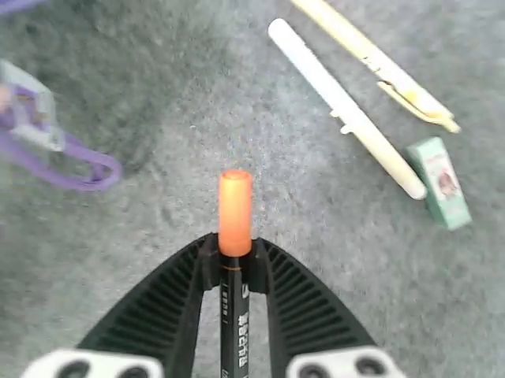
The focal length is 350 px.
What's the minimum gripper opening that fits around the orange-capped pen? The estimated width of the orange-capped pen is 11 millimeters.
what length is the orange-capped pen Measured along its longest side, the orange-capped pen is about 31 millimeters.
